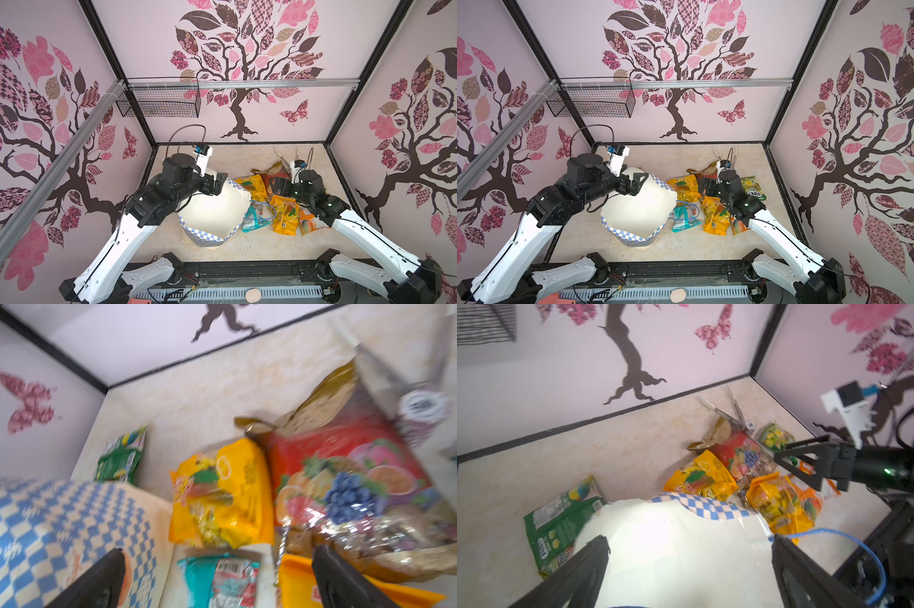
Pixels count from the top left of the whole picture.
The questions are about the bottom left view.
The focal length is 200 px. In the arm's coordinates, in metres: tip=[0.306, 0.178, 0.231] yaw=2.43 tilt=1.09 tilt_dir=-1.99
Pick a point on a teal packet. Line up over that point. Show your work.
Teal packet: at (219, 591)
Spot straight below the gripper: (282, 564)
Error right in the picture ~ -0.103 m
Error up in the picture ~ -0.026 m
Picture right, in the arm's axes = (cos(yaw), sin(yaw)) = (cos(2.43), sin(2.43)) = (-0.757, 0.653)
Picture up, in the arm's axes = (-sin(yaw), cos(yaw)) = (-0.653, -0.757)
Move = error right * picture right + error up * picture up = -0.103 * (-0.757, 0.653) + (-0.026) * (-0.653, -0.757) = (0.095, -0.048) m
Target = tip + move = (0.306, 0.178) + (0.095, -0.048) = (0.401, 0.130) m
Length of the move = sqrt(0.095**2 + (-0.048)**2) = 0.106 m
Lined up to begin with (within 0.02 m)? 0.106 >= 0.02, so no
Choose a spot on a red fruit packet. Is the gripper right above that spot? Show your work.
Red fruit packet: at (349, 473)
Spot straight below the gripper: (282, 564)
Error right in the picture ~ 0.084 m
Error up in the picture ~ 0.083 m
Picture right, in the arm's axes = (cos(yaw), sin(yaw)) = (cos(2.43), sin(2.43)) = (-0.757, 0.653)
Picture up, in the arm's axes = (-sin(yaw), cos(yaw)) = (-0.653, -0.757)
Move = error right * picture right + error up * picture up = 0.084 * (-0.757, 0.653) + 0.083 * (-0.653, -0.757) = (-0.118, -0.008) m
Target = tip + move = (0.306, 0.178) + (-0.118, -0.008) = (0.188, 0.170) m
Length of the move = sqrt((-0.118)**2 + (-0.008)**2) = 0.118 m
Lined up (within 0.02 m)? 0.118 >= 0.02, so no
